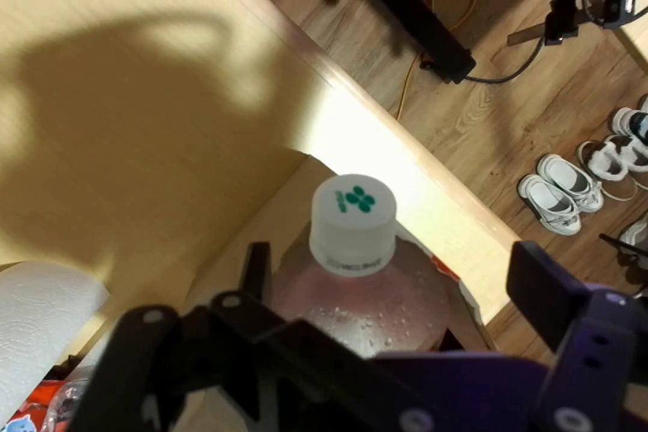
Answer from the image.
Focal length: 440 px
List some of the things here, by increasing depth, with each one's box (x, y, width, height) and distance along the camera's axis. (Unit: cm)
- white shoe: [537, 154, 67, 59], 131.4 cm
- brown shoe: [577, 141, 61, 60], 132.3 cm
- white shoe: [517, 174, 64, 62], 133.0 cm

